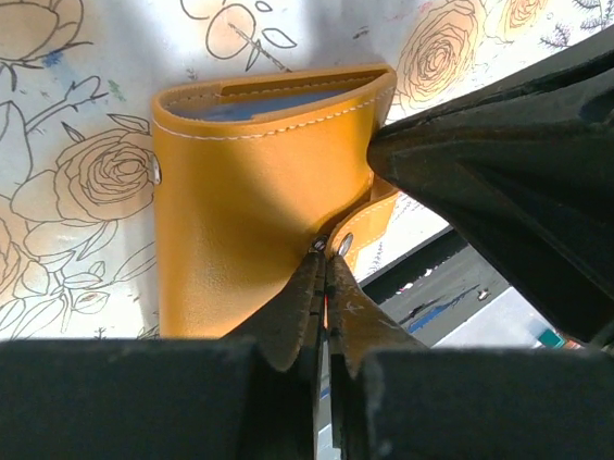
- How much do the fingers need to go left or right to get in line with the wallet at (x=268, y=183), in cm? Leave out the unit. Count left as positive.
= 1.3
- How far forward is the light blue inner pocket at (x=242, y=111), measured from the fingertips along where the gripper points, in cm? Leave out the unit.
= 0.5
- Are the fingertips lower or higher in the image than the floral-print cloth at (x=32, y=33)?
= lower
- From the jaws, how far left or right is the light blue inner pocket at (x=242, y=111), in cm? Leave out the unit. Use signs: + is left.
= 1.8
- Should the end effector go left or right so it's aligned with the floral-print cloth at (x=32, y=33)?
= left
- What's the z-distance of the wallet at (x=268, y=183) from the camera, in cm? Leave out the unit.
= 11.5
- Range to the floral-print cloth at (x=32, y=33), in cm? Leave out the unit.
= 8.1
